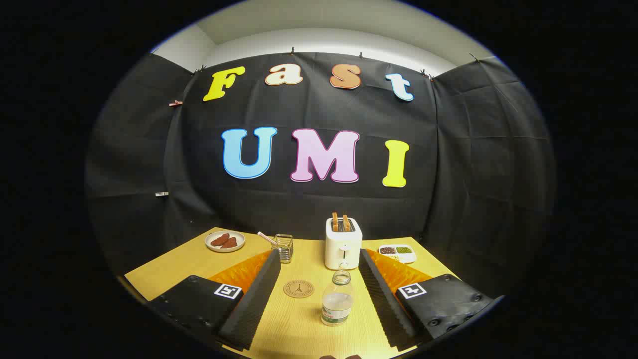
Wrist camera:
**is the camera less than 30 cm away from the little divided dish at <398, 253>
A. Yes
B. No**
B. No

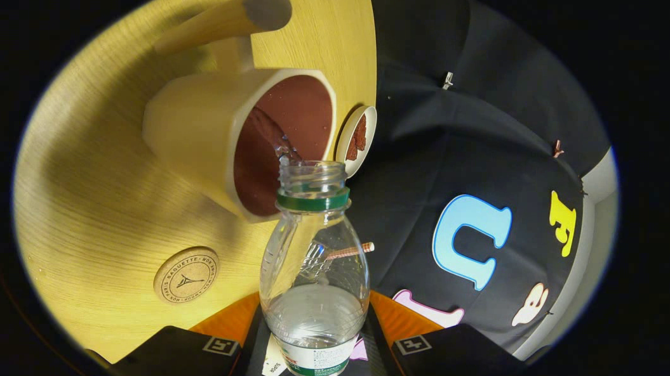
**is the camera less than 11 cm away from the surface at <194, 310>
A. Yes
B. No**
B. No

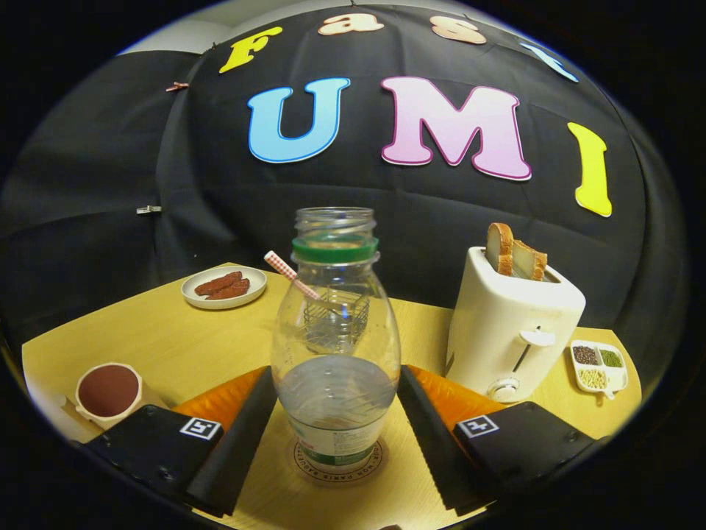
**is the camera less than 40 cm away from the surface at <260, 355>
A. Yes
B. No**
A. Yes

